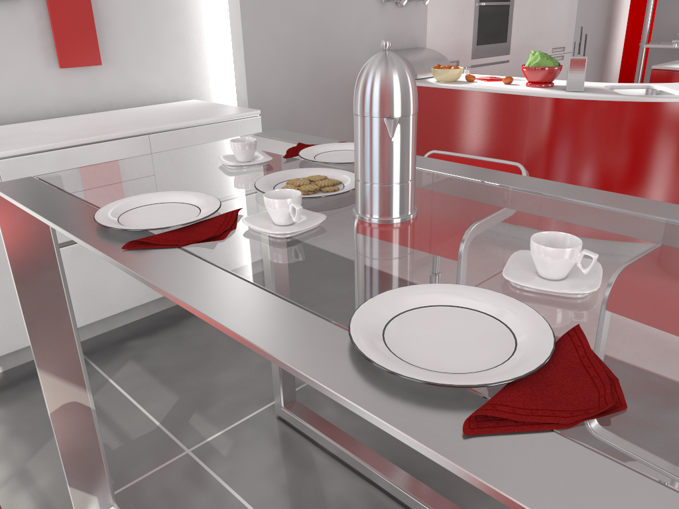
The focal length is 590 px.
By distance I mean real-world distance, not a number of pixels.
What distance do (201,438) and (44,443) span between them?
1.74 feet

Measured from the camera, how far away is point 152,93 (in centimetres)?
319

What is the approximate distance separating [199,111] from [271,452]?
173 centimetres

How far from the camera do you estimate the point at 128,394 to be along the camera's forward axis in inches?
87.9

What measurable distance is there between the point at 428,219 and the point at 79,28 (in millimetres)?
2487

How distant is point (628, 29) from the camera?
672 cm

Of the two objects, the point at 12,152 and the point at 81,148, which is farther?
the point at 81,148

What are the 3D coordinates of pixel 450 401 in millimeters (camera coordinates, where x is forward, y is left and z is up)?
(535, -101, -134)

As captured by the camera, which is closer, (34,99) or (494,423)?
(494,423)

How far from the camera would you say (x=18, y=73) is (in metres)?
2.71

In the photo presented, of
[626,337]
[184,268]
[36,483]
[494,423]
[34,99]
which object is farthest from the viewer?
[34,99]

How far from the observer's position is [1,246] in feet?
7.29

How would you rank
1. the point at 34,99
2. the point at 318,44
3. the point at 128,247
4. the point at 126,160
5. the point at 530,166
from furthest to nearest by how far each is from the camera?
the point at 318,44, the point at 530,166, the point at 34,99, the point at 126,160, the point at 128,247

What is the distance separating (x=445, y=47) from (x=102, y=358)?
11.2 ft

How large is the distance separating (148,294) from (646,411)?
98.0 inches

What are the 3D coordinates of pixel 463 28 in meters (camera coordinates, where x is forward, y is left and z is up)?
(4.62, -0.98, 1.78)

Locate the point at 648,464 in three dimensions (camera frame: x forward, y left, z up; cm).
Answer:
(46, -24, -16)

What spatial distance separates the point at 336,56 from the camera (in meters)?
3.77

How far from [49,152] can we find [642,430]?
7.52ft

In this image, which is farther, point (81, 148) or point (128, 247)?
point (81, 148)

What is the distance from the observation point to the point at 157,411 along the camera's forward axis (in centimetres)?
213

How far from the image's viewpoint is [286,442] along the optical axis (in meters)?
1.96

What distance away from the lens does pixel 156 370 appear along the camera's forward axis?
2.38 metres
